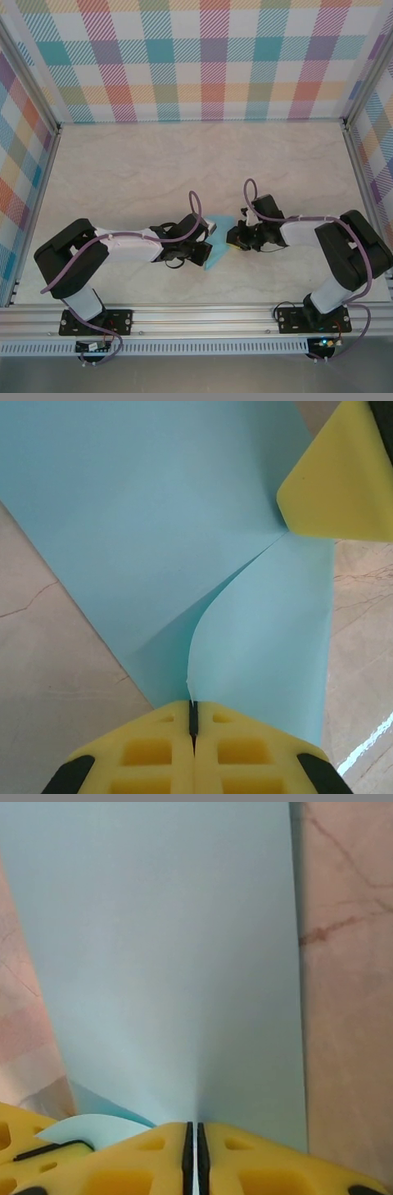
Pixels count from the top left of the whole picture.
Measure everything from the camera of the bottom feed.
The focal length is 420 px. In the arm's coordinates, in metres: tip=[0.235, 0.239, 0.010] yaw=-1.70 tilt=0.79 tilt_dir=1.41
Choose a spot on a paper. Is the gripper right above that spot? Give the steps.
Paper: at (163, 922)
Going straight down, the gripper lands at: (205, 1136)
Error right in the image ≈ -0.010 m
Error up in the image ≈ 0.049 m
Image right, in the arm's axes = (cos(yaw), sin(yaw)) = (cos(-1.70), sin(-1.70)) = (-0.129, -0.992)
Image up, in the arm's axes = (-sin(yaw), cos(yaw)) = (0.992, -0.129)
Move = error right * image right + error up * image up = -0.010 * (-0.129, -0.992) + 0.049 * (0.992, -0.129) = (0.050, 0.004) m
Target = tip + move = (0.235, 0.239) + (0.050, 0.004) = (0.285, 0.243) m
Length of the move = sqrt(0.050^2 + 0.004^2) = 0.050 m
Lined up (within 0.02 m)? 0.050 >= 0.02, so no
